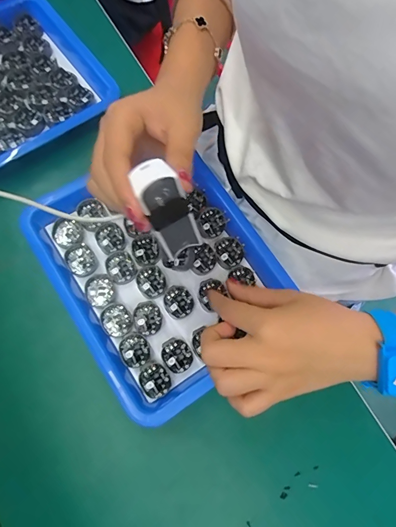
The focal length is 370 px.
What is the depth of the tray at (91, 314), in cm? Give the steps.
Edges: (79, 179), (205, 393)
Physical size ~ 22.2 cm
Size in the image = sqrt((205 - 79)**2 + (393 - 179)**2) = 248 px
Depth = focal length * physical size / size in the image = 370 * 22.2 / 248 = 33.1 cm
